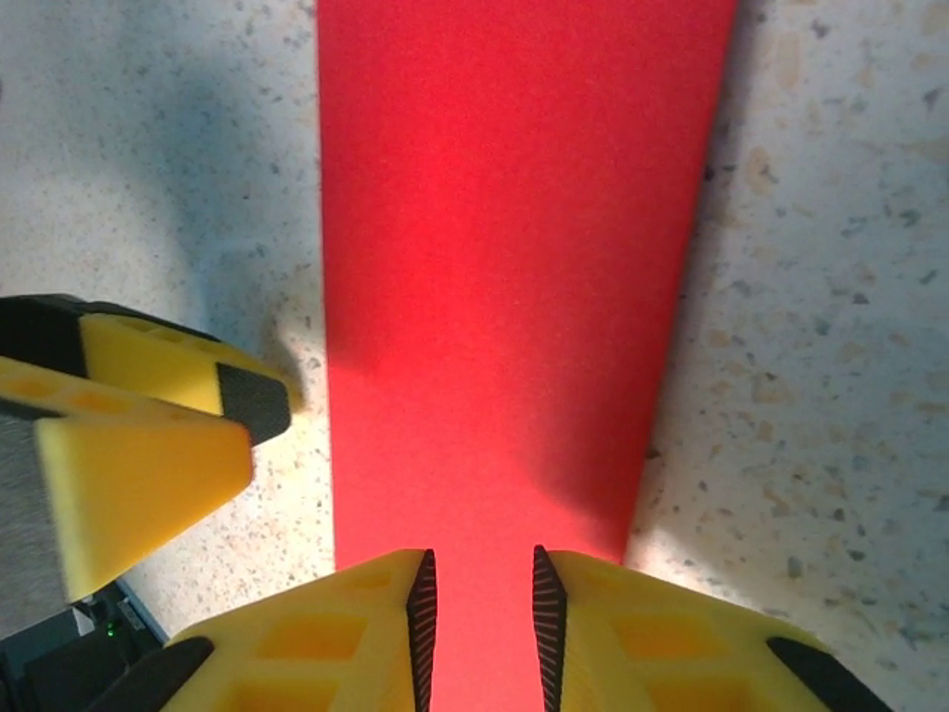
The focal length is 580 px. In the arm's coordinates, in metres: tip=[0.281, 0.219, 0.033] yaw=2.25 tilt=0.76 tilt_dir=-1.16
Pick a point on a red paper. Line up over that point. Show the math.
Red paper: pixel (515, 141)
Going straight down, the gripper lands at: (575, 515)
Gap right in the image ~ -0.014 m
Gap up in the image ~ 0.068 m
Image right, in the arm's axes = (cos(yaw), sin(yaw)) = (cos(2.25), sin(2.25)) = (-0.628, 0.778)
Image up, in the arm's axes = (-sin(yaw), cos(yaw)) = (-0.778, -0.628)
Move = gap right * image right + gap up * image up = -0.014 * (-0.628, 0.778) + 0.068 * (-0.778, -0.628) = (-0.044, -0.054) m
Goal = tip + move = (0.281, 0.219) + (-0.044, -0.054) = (0.237, 0.165) m
Length of the move = sqrt((-0.044)**2 + (-0.054)**2) = 0.070 m
Lined up already (within 0.02 m)? 0.070 >= 0.02, so no
